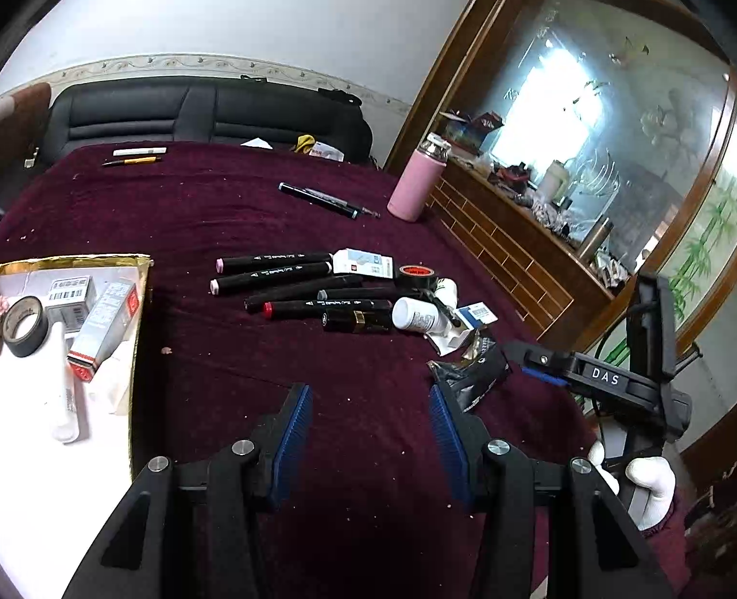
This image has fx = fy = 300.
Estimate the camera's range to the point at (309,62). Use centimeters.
115.8cm

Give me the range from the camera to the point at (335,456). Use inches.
7.5in

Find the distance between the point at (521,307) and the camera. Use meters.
0.918m

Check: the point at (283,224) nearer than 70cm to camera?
Yes

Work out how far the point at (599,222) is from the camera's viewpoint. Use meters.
0.735m

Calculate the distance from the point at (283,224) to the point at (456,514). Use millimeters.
390mm

